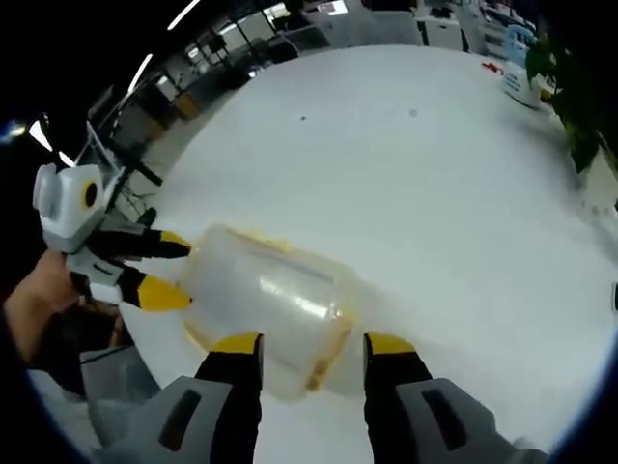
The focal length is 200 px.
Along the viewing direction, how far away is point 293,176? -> 29.4 cm.
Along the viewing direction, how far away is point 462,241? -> 17.2 cm.
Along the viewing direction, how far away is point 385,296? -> 18.1 cm.
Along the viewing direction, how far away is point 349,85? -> 38.0 cm.
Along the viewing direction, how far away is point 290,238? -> 24.8 cm.
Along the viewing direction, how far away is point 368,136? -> 27.8 cm.
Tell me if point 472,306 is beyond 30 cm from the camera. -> No.
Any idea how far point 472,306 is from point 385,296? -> 9.2 cm.
